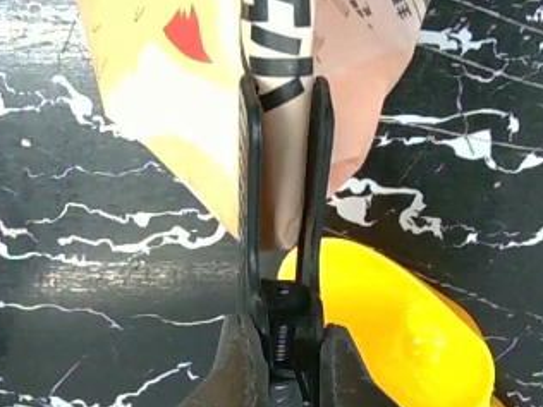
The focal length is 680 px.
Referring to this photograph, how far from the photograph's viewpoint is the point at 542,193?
315 mm

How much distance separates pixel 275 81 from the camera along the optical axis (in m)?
0.134

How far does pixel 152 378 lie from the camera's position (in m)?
0.343

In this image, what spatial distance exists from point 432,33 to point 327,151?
17.8 cm

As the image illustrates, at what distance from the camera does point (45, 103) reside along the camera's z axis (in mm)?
299

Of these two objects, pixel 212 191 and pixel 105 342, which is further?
pixel 105 342

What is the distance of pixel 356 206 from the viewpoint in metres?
0.316

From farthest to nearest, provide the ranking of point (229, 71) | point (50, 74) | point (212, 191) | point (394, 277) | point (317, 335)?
1. point (50, 74)
2. point (394, 277)
3. point (212, 191)
4. point (229, 71)
5. point (317, 335)

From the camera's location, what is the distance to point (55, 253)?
12.63 inches

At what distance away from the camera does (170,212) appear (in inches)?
12.41

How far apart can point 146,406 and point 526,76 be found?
0.809 feet

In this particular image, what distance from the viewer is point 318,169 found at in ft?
0.442

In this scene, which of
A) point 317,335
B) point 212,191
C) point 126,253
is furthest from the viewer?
point 126,253

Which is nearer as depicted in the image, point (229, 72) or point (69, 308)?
point (229, 72)

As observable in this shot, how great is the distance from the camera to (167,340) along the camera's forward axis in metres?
0.336

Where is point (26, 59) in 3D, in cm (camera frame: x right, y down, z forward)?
(-10.3, -6.0, 29.3)

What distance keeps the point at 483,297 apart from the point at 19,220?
0.226 meters

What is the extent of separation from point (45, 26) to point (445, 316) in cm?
21.0

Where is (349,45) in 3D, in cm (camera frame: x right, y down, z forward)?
(2.2, -4.4, 19.2)

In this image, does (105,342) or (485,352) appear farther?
(105,342)

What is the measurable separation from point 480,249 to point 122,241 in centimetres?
17.2

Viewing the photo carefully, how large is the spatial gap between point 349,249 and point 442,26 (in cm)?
10.7

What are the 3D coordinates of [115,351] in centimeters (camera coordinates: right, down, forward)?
(-7.8, 7.4, 33.7)
